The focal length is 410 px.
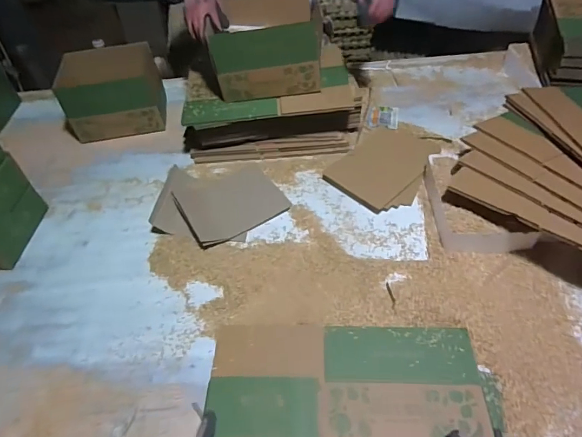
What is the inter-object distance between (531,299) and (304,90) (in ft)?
2.219

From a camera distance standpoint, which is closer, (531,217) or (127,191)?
(531,217)

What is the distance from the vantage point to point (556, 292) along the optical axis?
80.8 centimetres

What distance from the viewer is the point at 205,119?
1.001 m

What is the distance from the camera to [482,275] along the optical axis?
2.771ft

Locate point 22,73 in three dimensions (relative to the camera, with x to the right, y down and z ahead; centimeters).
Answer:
(-113.6, -61.4, 173.0)

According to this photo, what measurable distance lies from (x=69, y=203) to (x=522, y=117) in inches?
44.28

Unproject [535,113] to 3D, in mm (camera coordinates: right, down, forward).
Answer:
(572, -246, 959)

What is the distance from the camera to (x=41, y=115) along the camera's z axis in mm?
1345

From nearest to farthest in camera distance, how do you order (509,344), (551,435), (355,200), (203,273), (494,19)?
(551,435)
(509,344)
(203,273)
(355,200)
(494,19)

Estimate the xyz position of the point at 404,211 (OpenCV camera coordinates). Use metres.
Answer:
(0.266, -0.017, 0.966)

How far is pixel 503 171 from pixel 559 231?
0.165 meters

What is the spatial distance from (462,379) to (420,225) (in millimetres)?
374

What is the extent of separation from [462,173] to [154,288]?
27.33 inches

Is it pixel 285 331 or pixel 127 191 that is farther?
pixel 127 191

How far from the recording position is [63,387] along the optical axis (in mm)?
753

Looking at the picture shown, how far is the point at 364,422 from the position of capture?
62.1 cm

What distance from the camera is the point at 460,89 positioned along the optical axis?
1271mm

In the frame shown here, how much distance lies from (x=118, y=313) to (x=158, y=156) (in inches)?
18.19

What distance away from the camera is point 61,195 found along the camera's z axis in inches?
41.57

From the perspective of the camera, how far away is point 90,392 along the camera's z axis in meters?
0.739

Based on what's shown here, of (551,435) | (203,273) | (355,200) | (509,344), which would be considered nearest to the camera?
(551,435)

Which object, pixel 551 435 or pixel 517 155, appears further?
pixel 517 155
